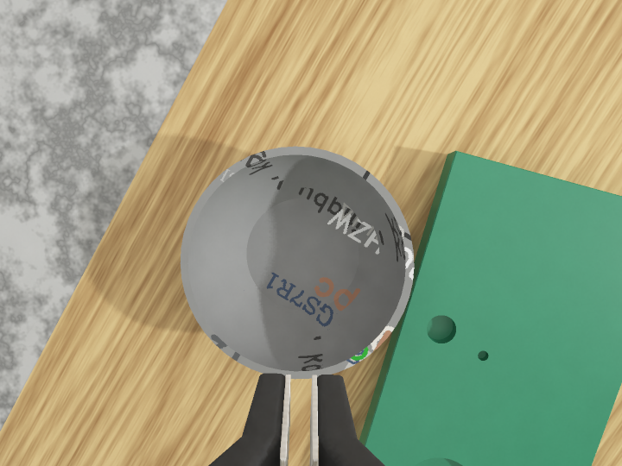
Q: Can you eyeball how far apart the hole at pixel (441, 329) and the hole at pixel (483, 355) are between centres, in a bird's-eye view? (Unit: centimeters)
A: 2.2 centimeters
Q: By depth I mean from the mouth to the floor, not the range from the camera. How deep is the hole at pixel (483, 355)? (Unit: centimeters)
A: 0.3 centimeters
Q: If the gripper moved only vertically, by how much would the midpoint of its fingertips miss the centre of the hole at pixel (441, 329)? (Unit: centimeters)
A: 5.7 centimeters
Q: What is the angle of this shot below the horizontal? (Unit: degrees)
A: 84°
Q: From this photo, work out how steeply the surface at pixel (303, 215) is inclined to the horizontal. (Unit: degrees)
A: 0°
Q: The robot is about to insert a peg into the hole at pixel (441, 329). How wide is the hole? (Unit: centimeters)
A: 1.3 centimeters
